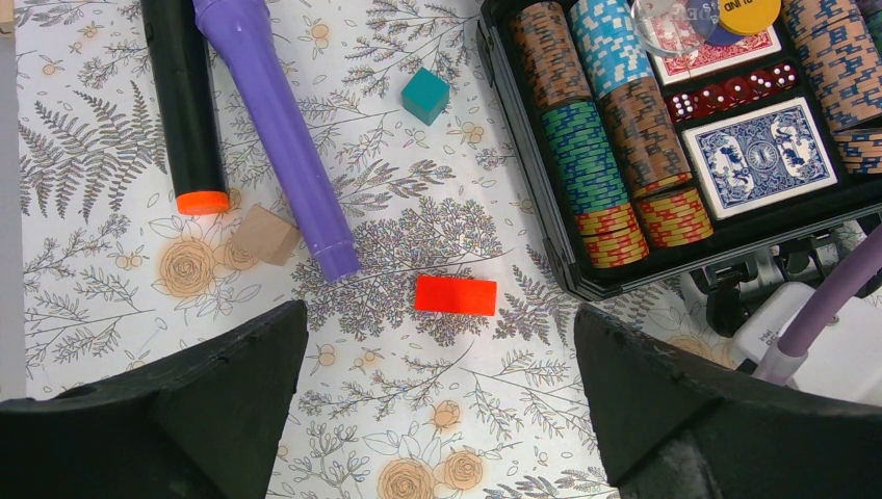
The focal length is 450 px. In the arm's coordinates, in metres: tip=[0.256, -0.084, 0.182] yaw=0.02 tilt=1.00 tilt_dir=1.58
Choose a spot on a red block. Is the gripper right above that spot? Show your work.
Red block: pixel (448, 295)
Going straight down, the gripper lands at: (435, 312)
Offset right in the picture: about 0.008 m
Offset up in the picture: about 0.012 m
Picture right, in the arm's axes = (cos(yaw), sin(yaw)) = (cos(0.02), sin(0.02)) = (1.000, 0.020)
Picture up, in the arm's axes = (-sin(yaw), cos(yaw)) = (-0.020, 1.000)
Move = offset right * picture right + offset up * picture up = 0.008 * (1.000, 0.020) + 0.012 * (-0.020, 1.000) = (0.008, 0.012) m
New position = tip + move = (0.256, -0.084) + (0.008, 0.012) = (0.264, -0.072) m
Length of the move = sqrt(0.008^2 + 0.012^2) = 0.014 m
Lined up (within 0.02 m)? 0.014 < 0.02, so yes
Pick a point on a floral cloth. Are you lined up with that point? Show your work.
Floral cloth: pixel (439, 405)
Going straight down, the gripper lands at: (435, 312)
Offset right in the picture: about 0.003 m
Offset up in the picture: about -0.065 m
Picture right, in the arm's axes = (cos(yaw), sin(yaw)) = (cos(0.02), sin(0.02)) = (1.000, 0.020)
Picture up, in the arm's axes = (-sin(yaw), cos(yaw)) = (-0.020, 1.000)
Move = offset right * picture right + offset up * picture up = 0.003 * (1.000, 0.020) + (-0.065) * (-0.020, 1.000) = (0.004, -0.065) m
New position = tip + move = (0.256, -0.084) + (0.004, -0.065) = (0.260, -0.149) m
Length of the move = sqrt(0.004^2 + (-0.065)^2) = 0.065 m
Lined up (within 0.02 m)? 0.065 >= 0.02, so no
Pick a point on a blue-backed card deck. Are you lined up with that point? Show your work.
Blue-backed card deck: pixel (757, 153)
Going straight down, the gripper lands at: (435, 312)
Offset right in the picture: about 0.223 m
Offset up in the picture: about 0.110 m
Picture right, in the arm's axes = (cos(yaw), sin(yaw)) = (cos(0.02), sin(0.02)) = (1.000, 0.020)
Picture up, in the arm's axes = (-sin(yaw), cos(yaw)) = (-0.020, 1.000)
Move = offset right * picture right + offset up * picture up = 0.223 * (1.000, 0.020) + 0.110 * (-0.020, 1.000) = (0.221, 0.114) m
New position = tip + move = (0.256, -0.084) + (0.221, 0.114) = (0.477, 0.030) m
Length of the move = sqrt(0.221^2 + 0.114^2) = 0.249 m
Lined up (within 0.02 m)? 0.249 >= 0.02, so no
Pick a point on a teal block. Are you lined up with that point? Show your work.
Teal block: pixel (426, 90)
Going straight down, the gripper lands at: (435, 312)
Offset right in the picture: about -0.007 m
Offset up in the picture: about 0.153 m
Picture right, in the arm's axes = (cos(yaw), sin(yaw)) = (cos(0.02), sin(0.02)) = (1.000, 0.020)
Picture up, in the arm's axes = (-sin(yaw), cos(yaw)) = (-0.020, 1.000)
Move = offset right * picture right + offset up * picture up = -0.007 * (1.000, 0.020) + 0.153 * (-0.020, 1.000) = (-0.010, 0.153) m
New position = tip + move = (0.256, -0.084) + (-0.010, 0.153) = (0.246, 0.069) m
Length of the move = sqrt((-0.010)^2 + 0.153^2) = 0.153 m
Lined up (within 0.02 m)? 0.153 >= 0.02, so no
